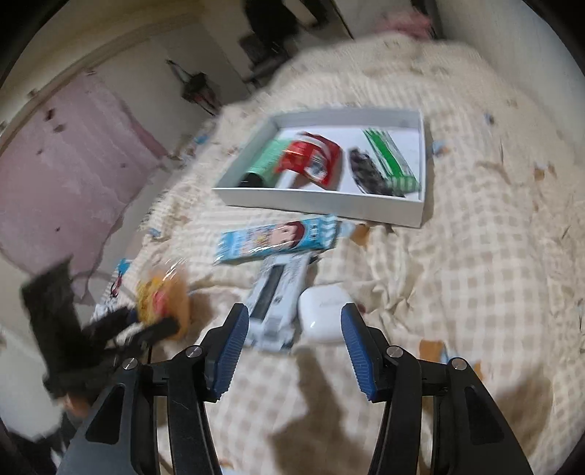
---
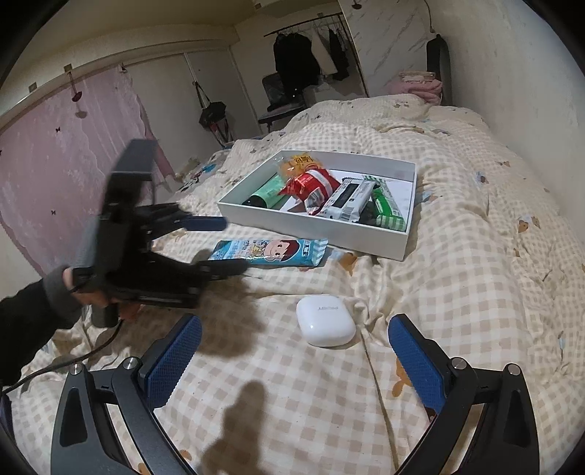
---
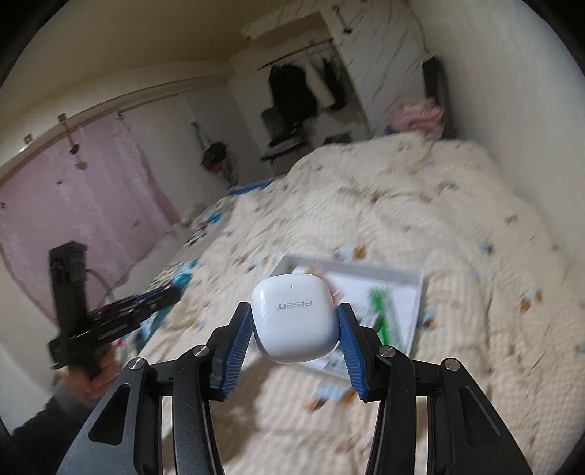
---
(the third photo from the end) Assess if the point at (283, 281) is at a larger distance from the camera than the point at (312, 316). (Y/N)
Y.

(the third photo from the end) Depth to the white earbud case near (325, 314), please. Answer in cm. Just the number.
15.6

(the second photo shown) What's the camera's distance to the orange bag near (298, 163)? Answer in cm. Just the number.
33.5

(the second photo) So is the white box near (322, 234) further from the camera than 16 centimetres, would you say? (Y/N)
Y.

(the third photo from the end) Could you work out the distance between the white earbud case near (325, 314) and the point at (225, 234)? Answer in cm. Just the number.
16.0

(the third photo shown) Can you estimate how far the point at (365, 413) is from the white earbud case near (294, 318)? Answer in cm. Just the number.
22.2

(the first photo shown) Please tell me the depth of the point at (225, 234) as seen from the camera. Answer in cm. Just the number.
25.8

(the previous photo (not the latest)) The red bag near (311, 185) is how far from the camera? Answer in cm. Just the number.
28.8

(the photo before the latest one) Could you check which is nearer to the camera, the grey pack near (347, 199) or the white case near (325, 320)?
white case

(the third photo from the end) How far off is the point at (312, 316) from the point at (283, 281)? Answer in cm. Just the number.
4.2

